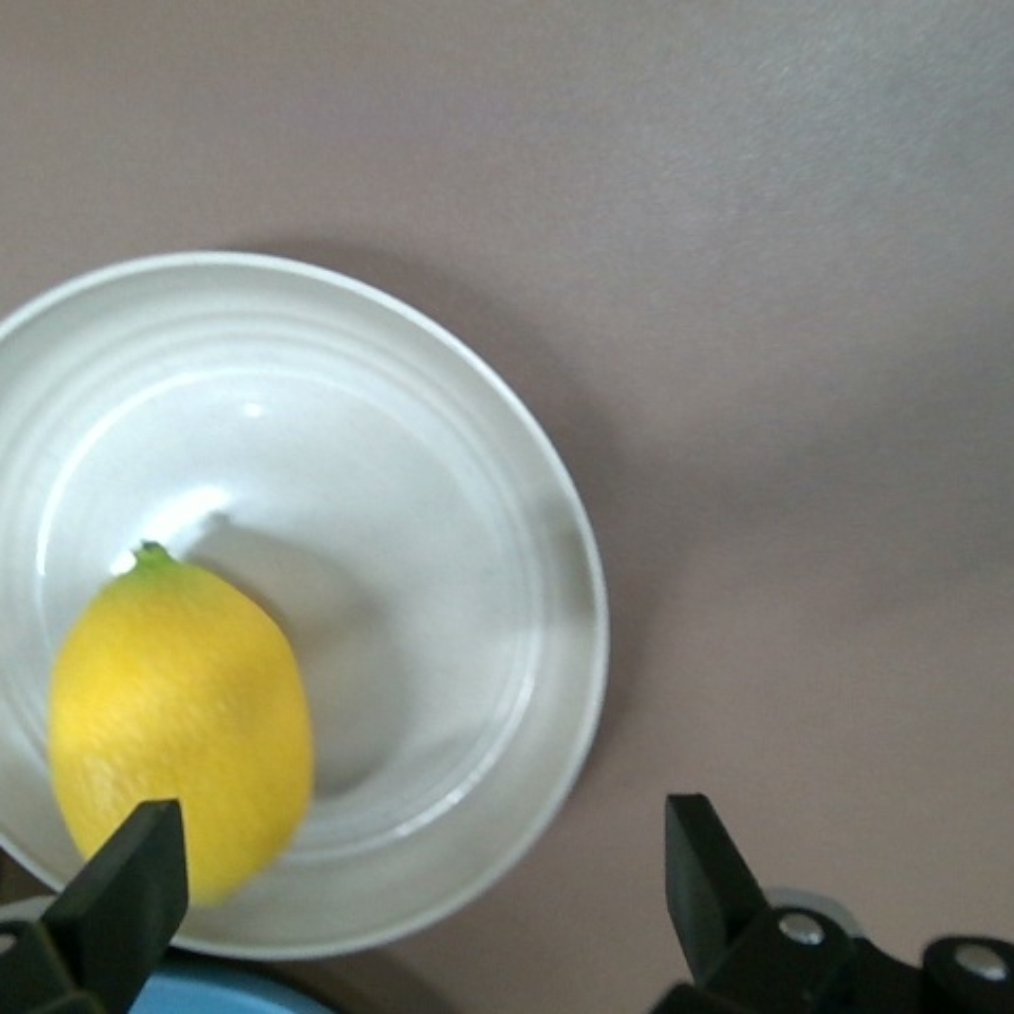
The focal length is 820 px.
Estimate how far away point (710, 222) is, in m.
0.21
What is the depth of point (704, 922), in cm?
12.3
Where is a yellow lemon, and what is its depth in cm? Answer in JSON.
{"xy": [182, 727], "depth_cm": 18.7}
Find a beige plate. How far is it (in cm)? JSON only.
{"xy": [412, 508], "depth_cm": 22.4}
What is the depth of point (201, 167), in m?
0.22
